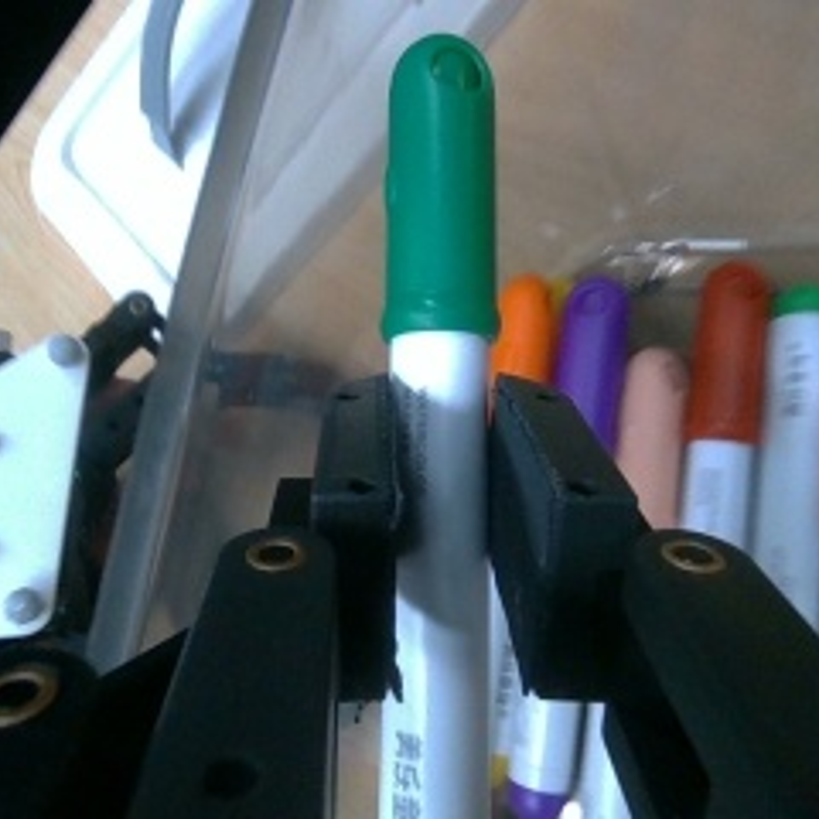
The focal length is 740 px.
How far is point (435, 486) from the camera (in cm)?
9.9
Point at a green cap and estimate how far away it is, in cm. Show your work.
Pixel: (438, 189)
Endpoints: (383, 187), (493, 187)
Apparent span = 493 - 383 = 110 px
Actual span ≈ 1.6 cm
Depth = focal length · actual span / apparent span = 740 · 1.6 / 110 = 10.8 cm
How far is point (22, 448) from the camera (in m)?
0.149
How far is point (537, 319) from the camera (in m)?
0.191
